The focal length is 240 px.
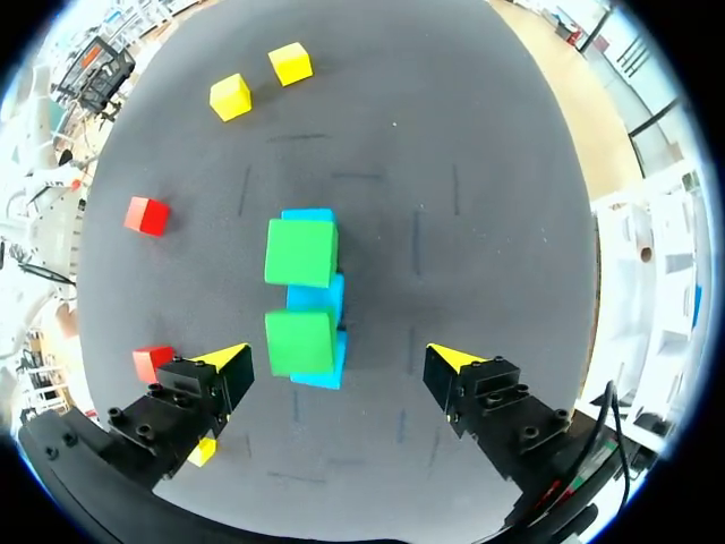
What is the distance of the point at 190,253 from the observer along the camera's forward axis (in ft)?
0.56

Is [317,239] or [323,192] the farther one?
[323,192]

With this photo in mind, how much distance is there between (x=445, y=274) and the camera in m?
0.16

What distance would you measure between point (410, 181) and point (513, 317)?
0.13m

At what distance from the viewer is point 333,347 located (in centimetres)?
10.6

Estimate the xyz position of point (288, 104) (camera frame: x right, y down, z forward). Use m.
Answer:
(-0.053, -0.142, 0.174)

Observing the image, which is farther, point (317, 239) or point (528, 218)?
point (528, 218)

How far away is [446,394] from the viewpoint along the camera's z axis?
7.6 centimetres

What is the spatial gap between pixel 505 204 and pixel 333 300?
15.1cm

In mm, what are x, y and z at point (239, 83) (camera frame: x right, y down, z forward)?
(-96, -161, 151)

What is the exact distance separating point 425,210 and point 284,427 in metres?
0.20

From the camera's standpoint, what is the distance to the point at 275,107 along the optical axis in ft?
0.57

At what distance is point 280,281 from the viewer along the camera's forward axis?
0.10 metres

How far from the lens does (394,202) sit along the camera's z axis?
0.531ft

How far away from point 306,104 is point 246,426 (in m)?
0.28

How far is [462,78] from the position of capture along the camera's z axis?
0.542ft

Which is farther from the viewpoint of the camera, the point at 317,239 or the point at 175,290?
the point at 175,290

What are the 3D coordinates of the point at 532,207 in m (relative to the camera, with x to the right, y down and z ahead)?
(0.156, -0.047, 0.153)

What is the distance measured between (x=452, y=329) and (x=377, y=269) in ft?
0.23

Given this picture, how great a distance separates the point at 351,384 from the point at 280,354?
7.7 cm

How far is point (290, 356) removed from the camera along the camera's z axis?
0.333 feet
